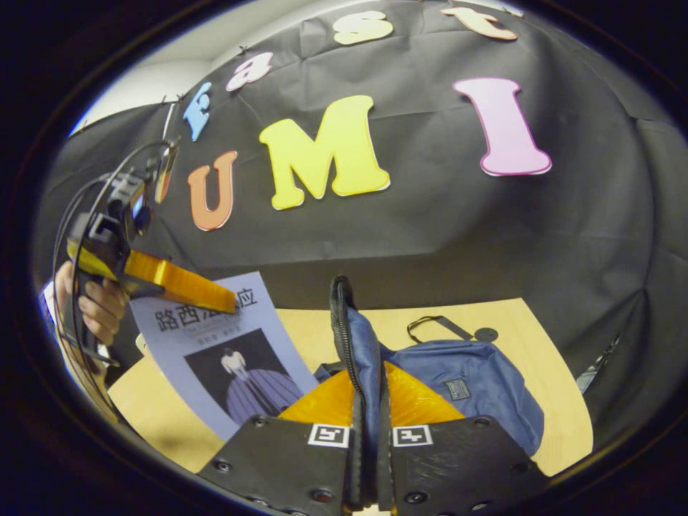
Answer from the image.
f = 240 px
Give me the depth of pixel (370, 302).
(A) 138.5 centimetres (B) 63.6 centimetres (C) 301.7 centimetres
(B)
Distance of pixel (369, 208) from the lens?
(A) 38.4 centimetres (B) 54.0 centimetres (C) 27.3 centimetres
(B)
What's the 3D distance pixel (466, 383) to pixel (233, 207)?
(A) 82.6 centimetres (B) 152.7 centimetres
(A)
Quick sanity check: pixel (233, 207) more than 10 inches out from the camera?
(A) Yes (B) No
(A)
